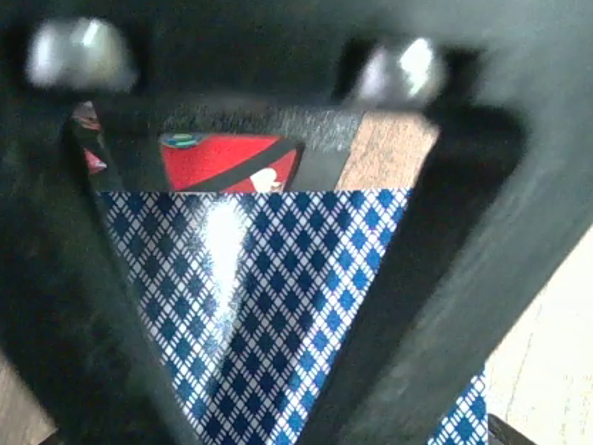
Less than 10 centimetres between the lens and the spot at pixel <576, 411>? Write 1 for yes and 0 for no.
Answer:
0
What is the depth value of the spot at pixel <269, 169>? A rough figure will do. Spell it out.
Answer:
thirty centimetres
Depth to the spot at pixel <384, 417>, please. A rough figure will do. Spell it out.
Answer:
five centimetres
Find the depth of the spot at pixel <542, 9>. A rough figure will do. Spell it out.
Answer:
four centimetres
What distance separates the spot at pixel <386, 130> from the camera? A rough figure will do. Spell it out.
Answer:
thirty centimetres
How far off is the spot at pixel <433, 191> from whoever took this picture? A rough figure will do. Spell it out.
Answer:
five centimetres
